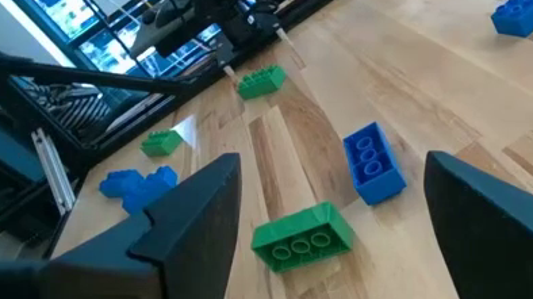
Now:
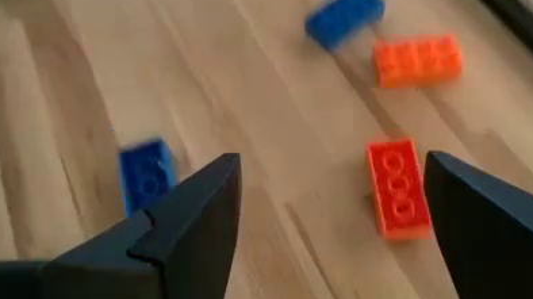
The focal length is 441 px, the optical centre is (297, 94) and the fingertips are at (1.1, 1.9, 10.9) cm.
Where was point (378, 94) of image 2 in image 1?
out of view
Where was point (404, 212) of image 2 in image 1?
out of view
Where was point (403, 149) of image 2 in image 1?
out of view
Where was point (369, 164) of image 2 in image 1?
out of view
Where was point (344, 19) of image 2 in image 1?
[527, 1]
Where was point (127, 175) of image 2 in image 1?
[350, 149]
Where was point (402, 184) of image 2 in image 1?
out of view
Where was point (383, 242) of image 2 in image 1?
out of view
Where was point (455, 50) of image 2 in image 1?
out of view
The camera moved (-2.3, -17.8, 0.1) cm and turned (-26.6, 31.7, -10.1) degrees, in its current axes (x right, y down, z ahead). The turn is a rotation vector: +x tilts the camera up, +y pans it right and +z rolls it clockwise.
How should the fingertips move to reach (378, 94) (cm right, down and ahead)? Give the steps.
Match in image 1: out of view, so can't triangulate
Estimated depth ≈ 34.8 cm
Right of the camera = (x − centre x) × depth ÷ focal length = (378 − 297) × 34.8 ÷ 441 = 6.4 cm
Down from the camera = (y − centre y) × depth ÷ focal length = (94 − 94) × 34.8 ÷ 441 = 0.0 cm
From the fingertips = (right, down, depth) − fingertips = (6.4, 0.0, 34.8) − (1.1, 1.9, 10.9) = (5.3, -1.9, 23.9) cm
If I closed now, would that point be between the fingertips? no
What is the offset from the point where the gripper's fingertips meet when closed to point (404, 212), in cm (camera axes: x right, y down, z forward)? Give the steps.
Match in image 1: out of view, so can't triangulate
Estimated depth ≈ 28.4 cm
Right of the camera = (x − centre x) × depth ÷ focal length = (404 − 297) × 28.4 ÷ 441 = 6.9 cm
Down from the camera = (y − centre y) × depth ÷ focal length = (212 − 94) × 28.4 ÷ 441 = 7.6 cm
From the fingertips = (right, down, depth) − fingertips = (6.9, 7.6, 28.4) − (1.1, 1.9, 10.9) = (5.8, 5.7, 17.5) cm
If I closed now, would that point be between the fingertips? no
